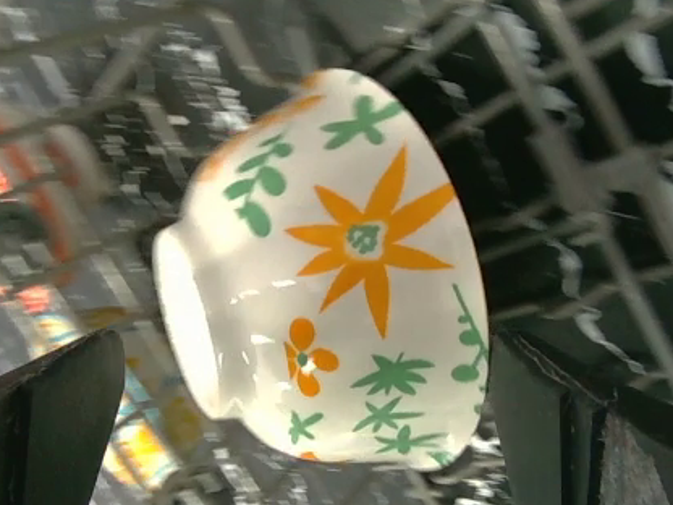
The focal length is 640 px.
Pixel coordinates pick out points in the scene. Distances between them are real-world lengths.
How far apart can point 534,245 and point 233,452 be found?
0.876ft

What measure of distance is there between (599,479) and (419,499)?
21.1 centimetres

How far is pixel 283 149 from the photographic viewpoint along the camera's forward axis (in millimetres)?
147

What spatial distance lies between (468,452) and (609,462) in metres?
0.169

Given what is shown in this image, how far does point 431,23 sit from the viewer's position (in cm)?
17.4

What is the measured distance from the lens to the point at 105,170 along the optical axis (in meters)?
0.321

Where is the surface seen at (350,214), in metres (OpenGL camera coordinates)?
(0.003, 0.008, -0.139)

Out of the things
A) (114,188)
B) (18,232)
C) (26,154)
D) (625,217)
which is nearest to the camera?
(625,217)

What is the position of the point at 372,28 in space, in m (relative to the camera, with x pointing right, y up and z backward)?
(0.011, 0.065, -0.187)

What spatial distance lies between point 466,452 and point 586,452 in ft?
0.529

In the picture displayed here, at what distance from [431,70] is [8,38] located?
0.243 meters

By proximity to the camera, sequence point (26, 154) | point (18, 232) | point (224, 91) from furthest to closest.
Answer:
1. point (26, 154)
2. point (224, 91)
3. point (18, 232)

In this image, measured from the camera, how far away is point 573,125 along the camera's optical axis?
0.533ft

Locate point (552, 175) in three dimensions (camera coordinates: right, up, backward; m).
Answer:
(0.058, 0.021, -0.172)

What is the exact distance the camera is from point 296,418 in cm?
14.5

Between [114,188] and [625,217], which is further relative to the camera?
[114,188]

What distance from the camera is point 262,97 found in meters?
0.229

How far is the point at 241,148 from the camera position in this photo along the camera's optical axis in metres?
0.155

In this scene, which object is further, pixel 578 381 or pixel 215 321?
pixel 215 321

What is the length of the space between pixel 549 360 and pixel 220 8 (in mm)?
167

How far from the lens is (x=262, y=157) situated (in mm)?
148

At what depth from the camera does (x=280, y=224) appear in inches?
5.54

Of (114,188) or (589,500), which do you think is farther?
(114,188)
